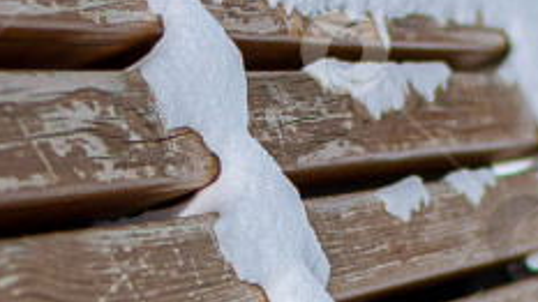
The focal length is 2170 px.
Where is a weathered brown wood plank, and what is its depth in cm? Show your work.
Location: (349, 38)
Endpoints: (220, 24), (509, 49)
Size in the image = sqrt((509 - 220)^2 + (49 - 24)^2) = 290 px
Real size: about 29.0 cm
Distance from the camera = focal length * real size / size in the image = 2170 * 29.0 / 290 = 217.0 cm
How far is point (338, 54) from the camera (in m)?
2.185
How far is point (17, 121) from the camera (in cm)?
172.0
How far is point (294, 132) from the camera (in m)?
2.058
